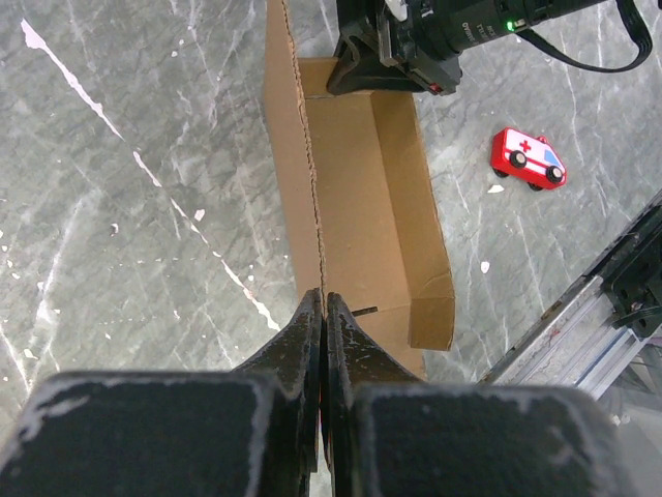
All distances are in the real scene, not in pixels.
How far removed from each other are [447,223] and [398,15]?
0.638ft

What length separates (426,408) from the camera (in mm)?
35

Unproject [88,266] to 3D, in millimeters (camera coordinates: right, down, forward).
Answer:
(-167, 11, 278)

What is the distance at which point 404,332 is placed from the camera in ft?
1.090

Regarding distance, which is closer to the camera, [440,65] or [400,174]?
[440,65]

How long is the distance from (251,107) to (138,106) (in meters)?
0.082

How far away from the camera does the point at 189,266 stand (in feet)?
0.969

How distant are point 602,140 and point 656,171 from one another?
0.075 metres

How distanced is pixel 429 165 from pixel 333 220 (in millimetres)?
100

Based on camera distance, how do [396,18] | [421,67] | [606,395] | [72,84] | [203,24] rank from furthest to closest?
[606,395] > [203,24] > [72,84] > [421,67] > [396,18]

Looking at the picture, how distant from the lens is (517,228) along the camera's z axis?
0.368m

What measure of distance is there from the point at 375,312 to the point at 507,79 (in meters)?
0.250

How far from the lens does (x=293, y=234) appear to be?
292 mm

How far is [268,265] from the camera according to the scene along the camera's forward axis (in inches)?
12.19

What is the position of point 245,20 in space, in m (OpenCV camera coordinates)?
(-0.066, -0.181, 0.315)

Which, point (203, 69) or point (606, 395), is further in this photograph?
point (606, 395)

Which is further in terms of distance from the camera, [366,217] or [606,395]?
[606,395]

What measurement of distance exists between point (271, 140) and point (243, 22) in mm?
98

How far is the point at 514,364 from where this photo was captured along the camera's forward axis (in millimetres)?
361

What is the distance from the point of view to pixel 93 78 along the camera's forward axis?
0.285m

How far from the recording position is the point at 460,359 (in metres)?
0.347

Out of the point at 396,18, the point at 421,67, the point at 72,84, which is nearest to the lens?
the point at 396,18

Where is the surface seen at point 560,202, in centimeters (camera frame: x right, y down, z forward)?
(21.9, -4.6, 38.2)
